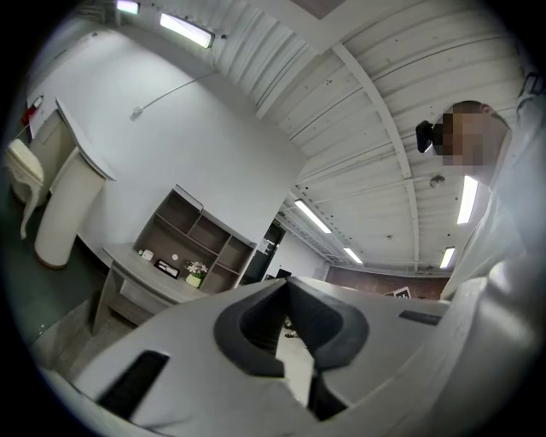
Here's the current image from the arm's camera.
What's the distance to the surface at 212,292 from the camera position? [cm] roughly 90.7 cm
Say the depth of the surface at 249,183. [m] roughly 1.309 m
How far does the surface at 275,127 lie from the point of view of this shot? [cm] roughly 157.7 cm
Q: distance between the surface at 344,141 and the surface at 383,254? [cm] roughly 354.0 cm
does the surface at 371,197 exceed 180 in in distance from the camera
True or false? false
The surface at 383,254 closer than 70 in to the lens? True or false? false
